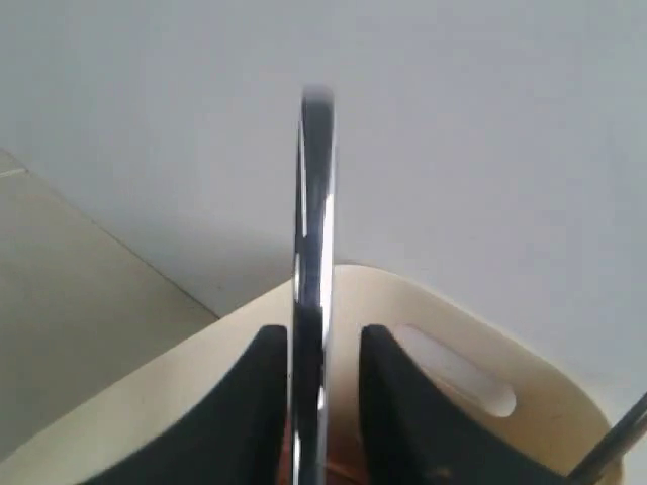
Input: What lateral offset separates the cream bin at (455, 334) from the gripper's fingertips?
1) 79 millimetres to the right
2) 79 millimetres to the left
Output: 1)
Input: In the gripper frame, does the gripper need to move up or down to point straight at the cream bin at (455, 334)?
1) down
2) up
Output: 1)
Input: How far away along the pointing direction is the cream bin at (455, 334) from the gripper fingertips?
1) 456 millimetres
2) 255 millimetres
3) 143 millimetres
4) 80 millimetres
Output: 3)
